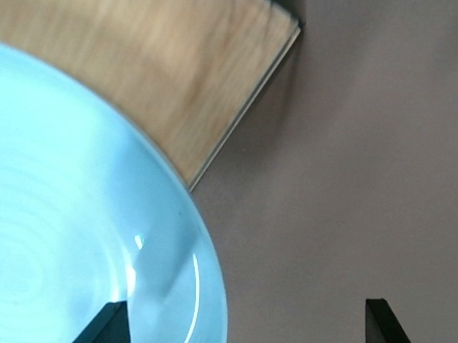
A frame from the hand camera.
The distance from the fingertips to the plate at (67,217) is 78 mm.
